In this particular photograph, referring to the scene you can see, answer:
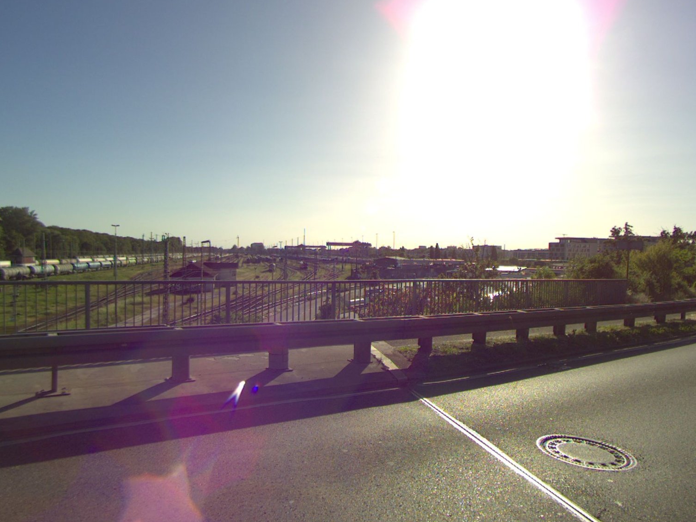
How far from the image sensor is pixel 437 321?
7481mm

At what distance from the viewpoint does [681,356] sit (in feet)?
27.8

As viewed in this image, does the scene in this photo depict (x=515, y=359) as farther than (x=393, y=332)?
Yes

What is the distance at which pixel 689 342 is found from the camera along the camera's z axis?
10.2m

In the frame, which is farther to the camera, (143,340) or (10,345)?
(143,340)

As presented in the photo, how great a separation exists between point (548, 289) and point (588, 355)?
26.9 feet

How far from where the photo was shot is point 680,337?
1111 centimetres

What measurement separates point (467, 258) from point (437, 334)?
524 inches

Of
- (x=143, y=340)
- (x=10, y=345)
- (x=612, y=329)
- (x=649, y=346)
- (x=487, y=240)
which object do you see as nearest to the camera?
(x=10, y=345)

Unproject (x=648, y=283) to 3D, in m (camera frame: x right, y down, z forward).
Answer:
(13.47, 0.95, 21.06)

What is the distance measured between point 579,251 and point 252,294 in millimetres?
16156

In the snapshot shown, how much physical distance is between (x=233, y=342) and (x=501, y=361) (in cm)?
454

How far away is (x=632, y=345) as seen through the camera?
968 centimetres

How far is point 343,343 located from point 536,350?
3522mm

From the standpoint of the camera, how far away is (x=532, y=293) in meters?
15.1

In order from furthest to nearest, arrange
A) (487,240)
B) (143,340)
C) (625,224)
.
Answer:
(625,224), (487,240), (143,340)

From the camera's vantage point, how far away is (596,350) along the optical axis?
8.90 meters

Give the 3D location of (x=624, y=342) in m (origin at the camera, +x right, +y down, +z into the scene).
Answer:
(5.88, 1.68, 9.96)

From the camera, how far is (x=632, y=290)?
20499 millimetres

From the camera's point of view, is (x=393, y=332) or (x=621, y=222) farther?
(x=621, y=222)

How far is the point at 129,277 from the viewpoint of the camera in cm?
757

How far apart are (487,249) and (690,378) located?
1465cm

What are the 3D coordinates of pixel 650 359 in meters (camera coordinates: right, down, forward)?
(5.26, 1.66, 8.16)
